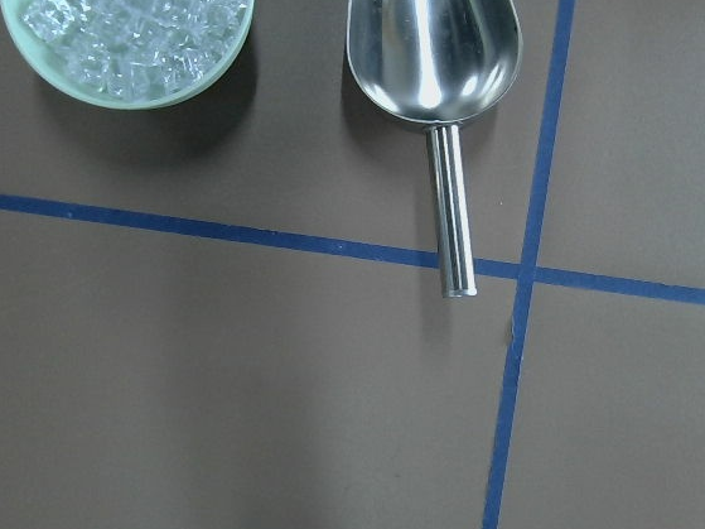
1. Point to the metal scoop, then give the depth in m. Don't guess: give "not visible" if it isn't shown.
(431,28), 0.34m
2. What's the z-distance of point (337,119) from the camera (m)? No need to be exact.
0.36m
